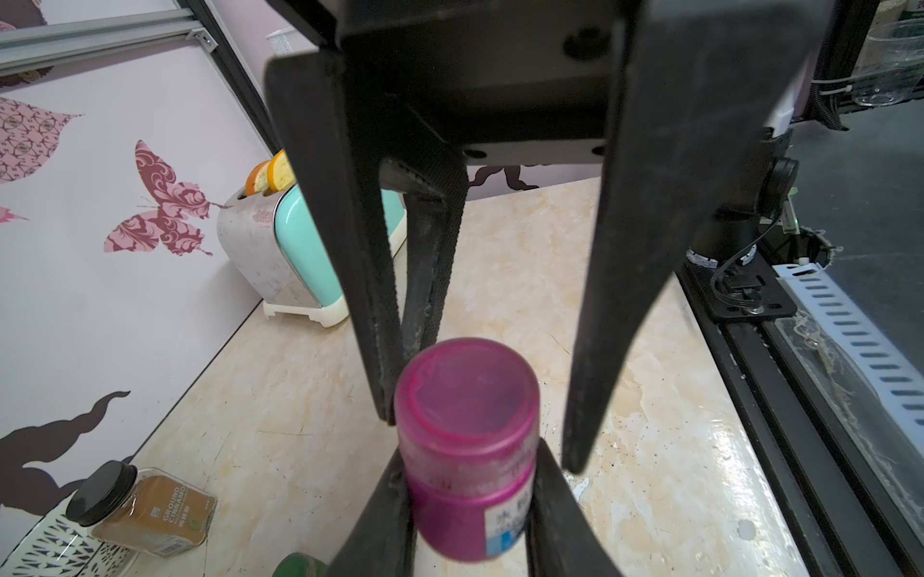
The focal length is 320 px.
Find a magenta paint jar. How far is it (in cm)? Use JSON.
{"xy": [466, 505], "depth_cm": 6.6}
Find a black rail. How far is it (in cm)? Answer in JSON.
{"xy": [800, 379], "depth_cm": 28.1}
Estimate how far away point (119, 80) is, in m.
0.496
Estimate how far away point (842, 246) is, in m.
0.358
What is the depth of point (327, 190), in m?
0.069
